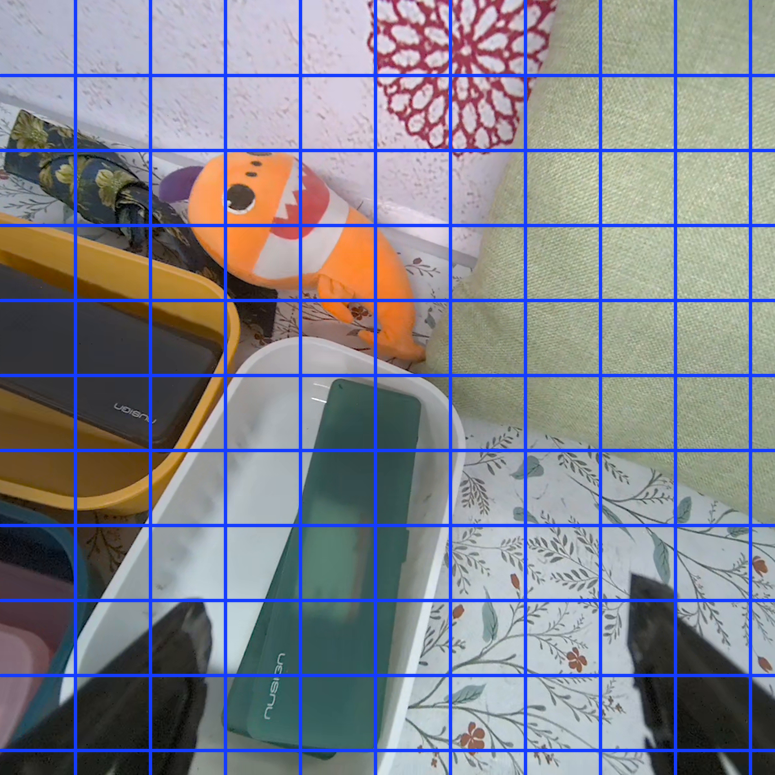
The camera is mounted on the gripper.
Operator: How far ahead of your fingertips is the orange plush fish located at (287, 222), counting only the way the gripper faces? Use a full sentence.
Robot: Along the gripper's pointing direction, the orange plush fish located at (287, 222) lies ahead of the fingertips by 29.6cm.
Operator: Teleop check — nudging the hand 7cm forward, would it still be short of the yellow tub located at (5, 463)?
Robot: yep
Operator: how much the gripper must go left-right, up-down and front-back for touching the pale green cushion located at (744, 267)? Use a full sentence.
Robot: To bring the fingertips to the pale green cushion located at (744, 267), the gripper must move 19.4cm right, 2.7cm up and 20.1cm forward.
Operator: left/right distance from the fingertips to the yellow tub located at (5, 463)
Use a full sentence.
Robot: The sideways correction needed to align the end effector with the yellow tub located at (5, 463) is 28.1cm left.
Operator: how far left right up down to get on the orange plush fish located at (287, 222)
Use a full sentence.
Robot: To aim the arm at the orange plush fish located at (287, 222), jog it 10.8cm left and 3.9cm up.
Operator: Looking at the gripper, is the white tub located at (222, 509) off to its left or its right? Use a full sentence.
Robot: For alignment with the white tub located at (222, 509), the direction of travel is left.
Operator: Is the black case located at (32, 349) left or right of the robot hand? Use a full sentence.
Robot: In this image, the black case located at (32, 349) sits on the gripper's left.
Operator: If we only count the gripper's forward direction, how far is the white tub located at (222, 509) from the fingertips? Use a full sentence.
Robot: The along-axis distance from the fingertips to the white tub located at (222, 509) works out to 17.2cm.
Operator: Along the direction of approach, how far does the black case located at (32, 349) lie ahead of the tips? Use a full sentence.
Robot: The forward offset of the black case located at (32, 349) from the gripper's fingertips along the gripper's pointing direction is 19.2cm.
